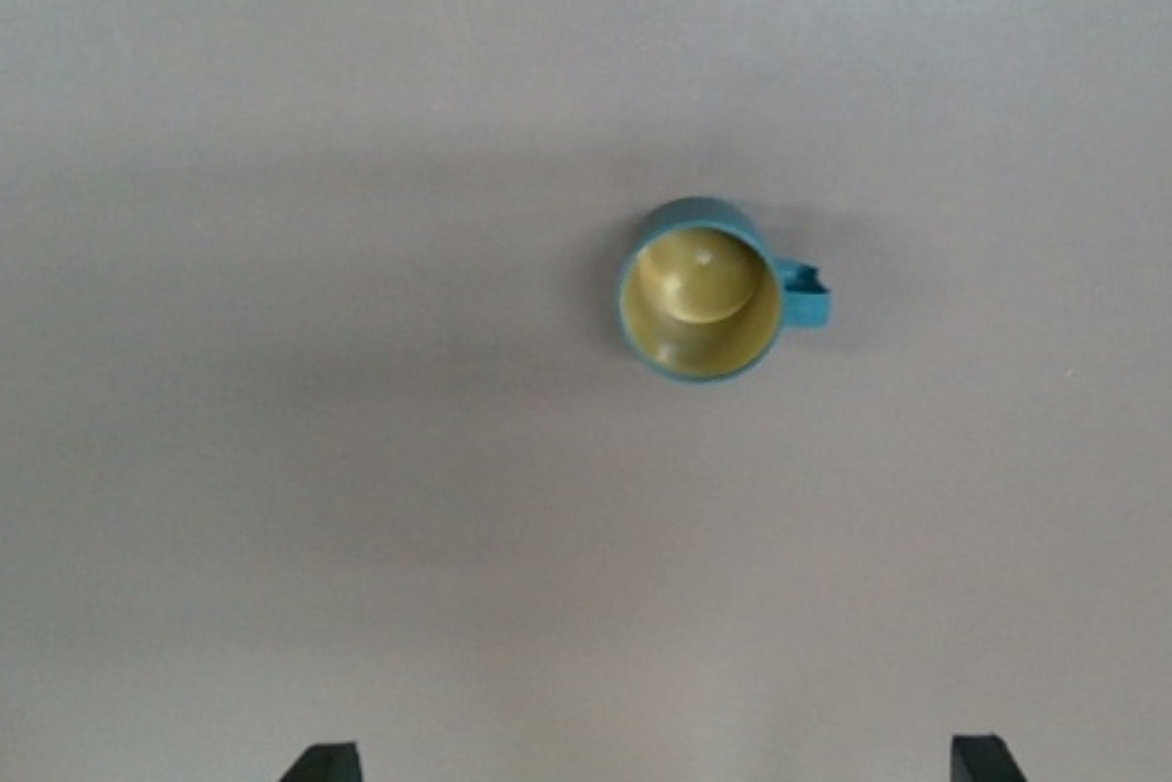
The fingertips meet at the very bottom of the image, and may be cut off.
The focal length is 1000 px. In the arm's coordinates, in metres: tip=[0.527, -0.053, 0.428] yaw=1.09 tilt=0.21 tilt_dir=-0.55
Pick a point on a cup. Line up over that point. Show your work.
Cup: at (708, 298)
Going straight down, the gripper lands at: (707, 260)
Gap right in the picture ≈ 0.001 m
Gap up in the picture ≈ -0.022 m
Picture right, in the arm's axes = (cos(yaw), sin(yaw)) = (cos(1.09), sin(1.09)) = (0.462, 0.887)
Picture up, in the arm's axes = (-sin(yaw), cos(yaw)) = (-0.887, 0.462)
Move = gap right * picture right + gap up * picture up = 0.001 * (0.462, 0.887) + (-0.022) * (-0.887, 0.462) = (0.020, -0.009) m
Goal = tip + move = (0.527, -0.053) + (0.020, -0.009) = (0.547, -0.062) m
Distance to move = sqrt(0.020^2 + (-0.009)^2) = 0.022 m
Lined up before the move (within 0.02 m)? 0.022 >= 0.02, so no
